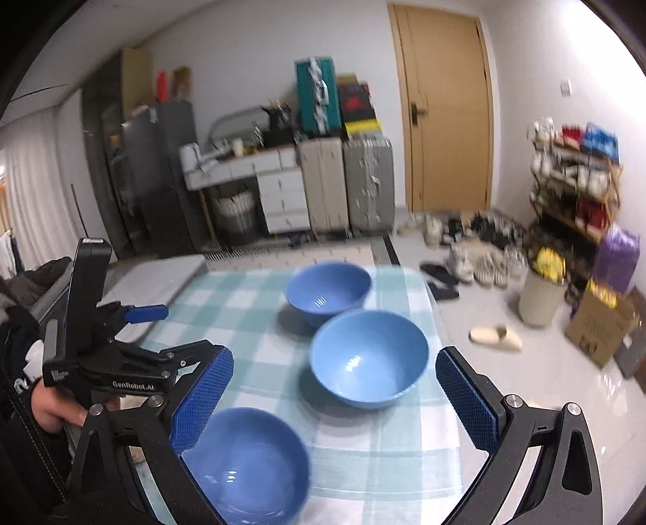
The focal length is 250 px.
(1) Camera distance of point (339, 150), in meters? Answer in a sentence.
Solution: Judging by eye, point (339, 150) is 1.56 meters from the camera.
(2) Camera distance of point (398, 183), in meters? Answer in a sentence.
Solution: Judging by eye, point (398, 183) is 2.15 meters from the camera.
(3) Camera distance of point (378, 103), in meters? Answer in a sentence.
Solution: Judging by eye, point (378, 103) is 1.73 meters from the camera.
